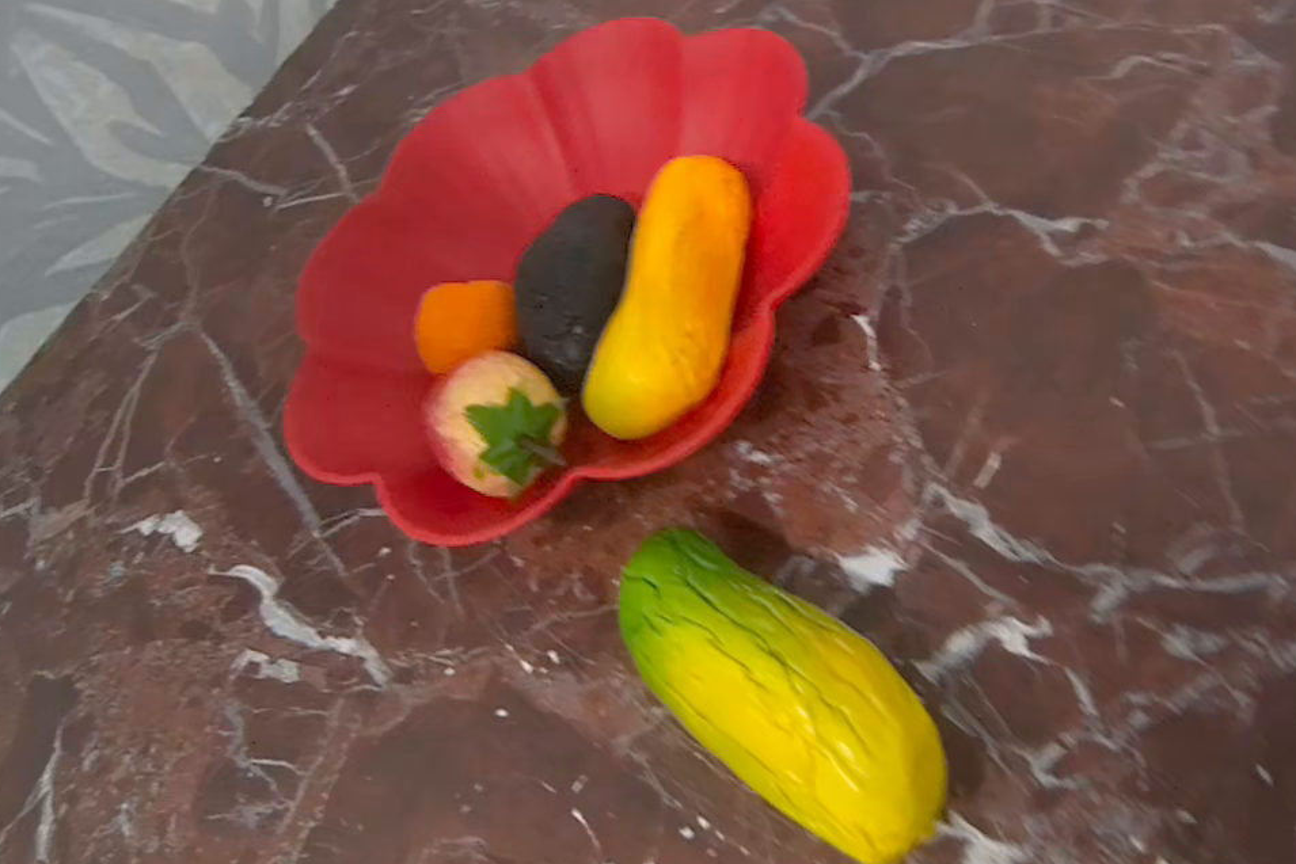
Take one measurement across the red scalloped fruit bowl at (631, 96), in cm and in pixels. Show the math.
Physical span ≈ 24.6 cm
Edges: (283, 421), (834, 142)
Span in the image = √((834 - 283)² + (421 - 142)²) = 618 px
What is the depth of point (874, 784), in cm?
23.8
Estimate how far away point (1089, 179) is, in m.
0.367
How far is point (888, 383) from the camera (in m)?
0.350
